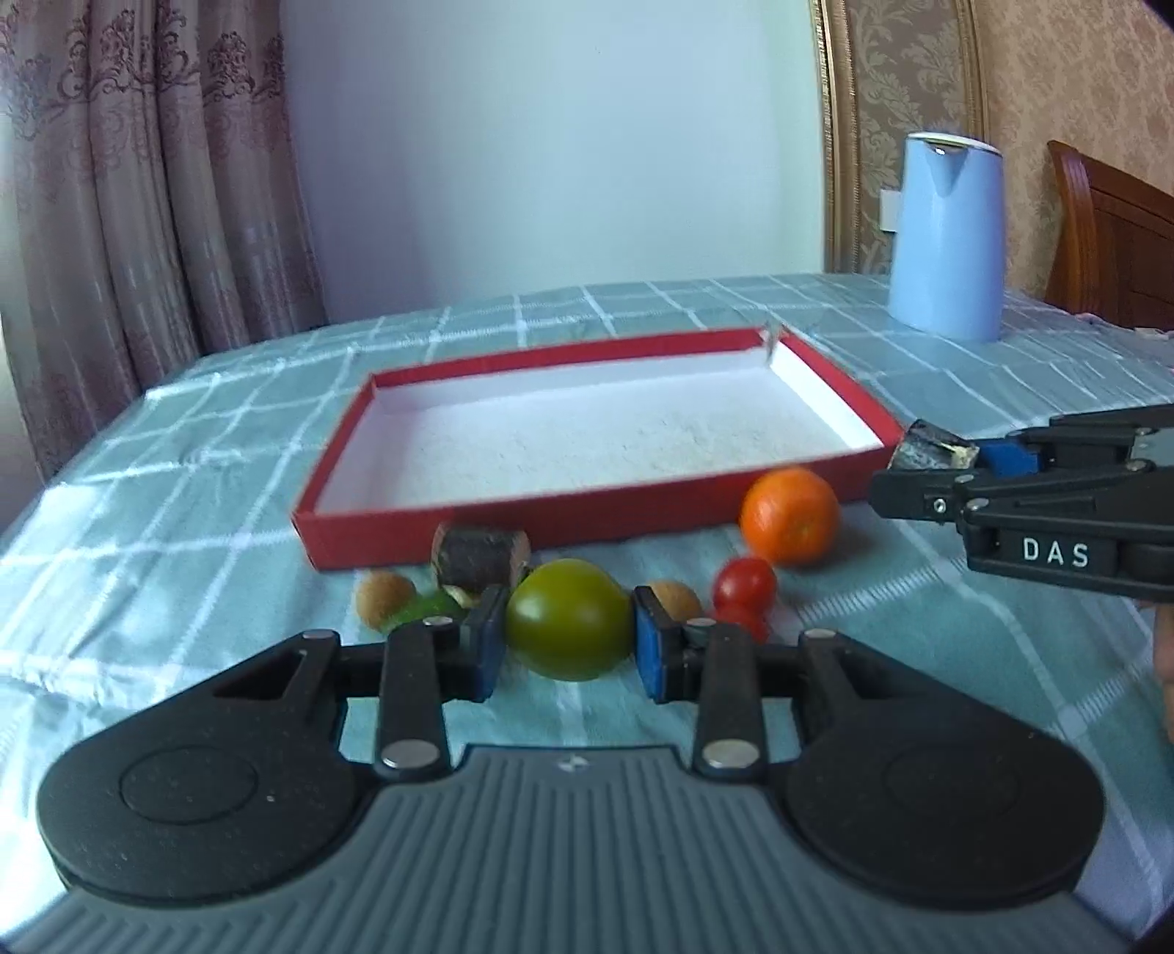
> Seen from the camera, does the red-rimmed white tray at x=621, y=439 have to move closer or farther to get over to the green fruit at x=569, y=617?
closer
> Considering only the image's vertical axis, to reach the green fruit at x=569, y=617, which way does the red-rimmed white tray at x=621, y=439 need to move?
down
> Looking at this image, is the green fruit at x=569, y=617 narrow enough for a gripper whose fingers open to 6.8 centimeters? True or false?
True
